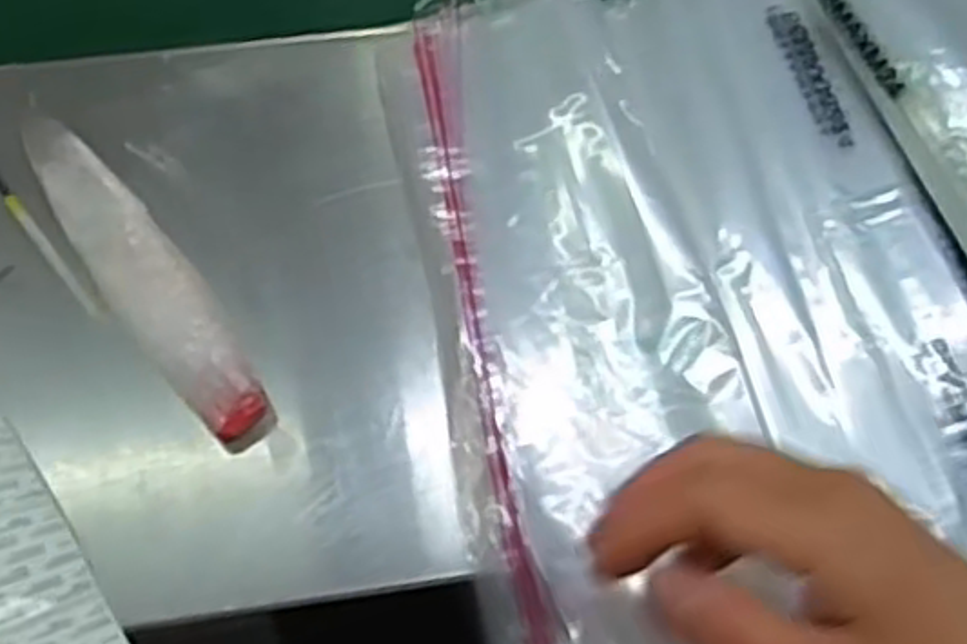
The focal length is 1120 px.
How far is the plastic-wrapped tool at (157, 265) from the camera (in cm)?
43.8
